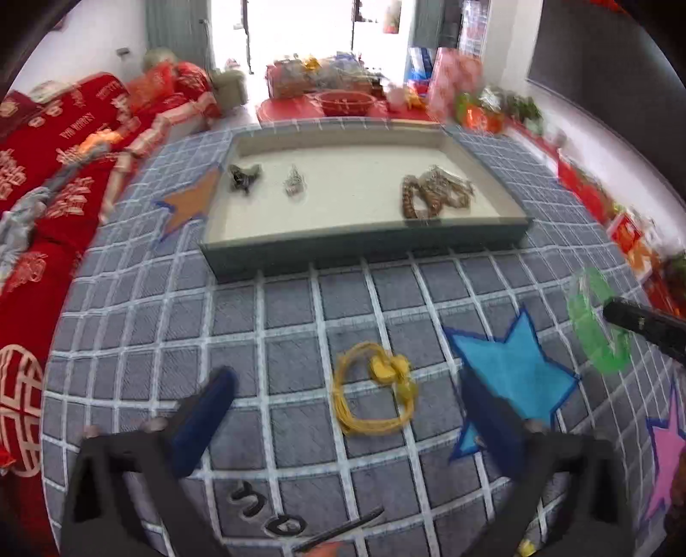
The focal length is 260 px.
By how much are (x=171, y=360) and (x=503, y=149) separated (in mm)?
585

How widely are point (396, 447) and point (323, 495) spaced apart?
0.049m

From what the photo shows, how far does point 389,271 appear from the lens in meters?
0.197

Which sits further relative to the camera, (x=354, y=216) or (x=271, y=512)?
(x=354, y=216)

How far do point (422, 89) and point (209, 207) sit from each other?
109.29 inches

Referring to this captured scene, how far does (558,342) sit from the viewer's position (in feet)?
0.545

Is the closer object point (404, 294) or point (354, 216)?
point (404, 294)

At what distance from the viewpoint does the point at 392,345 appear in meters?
0.163

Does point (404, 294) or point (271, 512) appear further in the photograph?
point (404, 294)

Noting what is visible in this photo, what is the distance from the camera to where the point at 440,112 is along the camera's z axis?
6.475 ft

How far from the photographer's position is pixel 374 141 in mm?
317

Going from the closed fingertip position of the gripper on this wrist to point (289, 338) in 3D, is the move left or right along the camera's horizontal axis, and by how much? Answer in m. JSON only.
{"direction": "left", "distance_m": 0.036}

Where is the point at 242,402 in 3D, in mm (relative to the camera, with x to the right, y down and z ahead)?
(-60, 64, 137)

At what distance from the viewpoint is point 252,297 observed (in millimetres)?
179

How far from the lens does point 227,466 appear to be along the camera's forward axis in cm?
11.4

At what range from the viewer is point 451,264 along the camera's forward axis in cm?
20.6

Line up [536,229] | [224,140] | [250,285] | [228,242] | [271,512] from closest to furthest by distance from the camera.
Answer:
1. [271,512]
2. [228,242]
3. [250,285]
4. [536,229]
5. [224,140]

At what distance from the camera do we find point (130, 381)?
0.134m

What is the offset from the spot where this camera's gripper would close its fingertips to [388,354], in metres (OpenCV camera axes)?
(0.027, 0.003, 0.029)

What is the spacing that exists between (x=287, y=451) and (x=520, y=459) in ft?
0.378

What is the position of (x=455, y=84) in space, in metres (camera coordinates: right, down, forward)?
(1.007, -1.934, 1.721)

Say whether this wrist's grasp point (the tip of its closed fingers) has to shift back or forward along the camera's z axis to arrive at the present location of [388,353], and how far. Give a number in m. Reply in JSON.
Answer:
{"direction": "forward", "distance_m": 0.030}

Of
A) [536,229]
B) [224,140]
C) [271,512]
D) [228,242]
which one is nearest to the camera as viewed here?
[271,512]

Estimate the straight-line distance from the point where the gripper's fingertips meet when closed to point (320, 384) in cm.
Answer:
2.9

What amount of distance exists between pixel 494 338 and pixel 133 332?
273 mm

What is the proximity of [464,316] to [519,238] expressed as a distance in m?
0.122

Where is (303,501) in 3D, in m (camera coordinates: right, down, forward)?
(-0.022, 0.110, 0.108)
